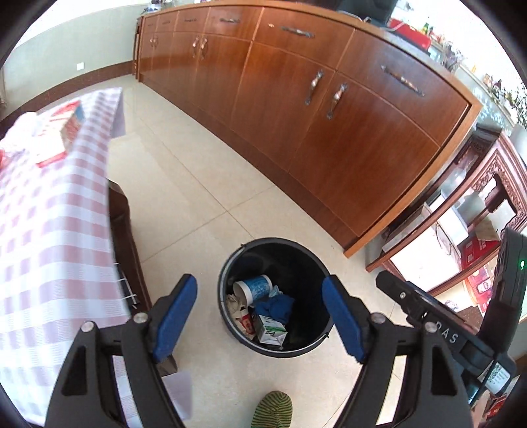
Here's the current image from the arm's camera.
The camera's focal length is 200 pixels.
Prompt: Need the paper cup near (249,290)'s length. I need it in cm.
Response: A ruler laid along the paper cup near (249,290) would read about 9.7 centimetres.

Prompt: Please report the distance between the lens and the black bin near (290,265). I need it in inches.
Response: The distance between the lens and the black bin near (290,265) is 18.9 inches.

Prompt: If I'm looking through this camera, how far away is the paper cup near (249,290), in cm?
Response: Looking through the camera, the paper cup near (249,290) is about 47.2 centimetres away.

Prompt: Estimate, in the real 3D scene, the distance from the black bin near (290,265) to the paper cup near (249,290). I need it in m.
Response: Taking depth into account, the black bin near (290,265) and the paper cup near (249,290) are 0.116 metres apart.

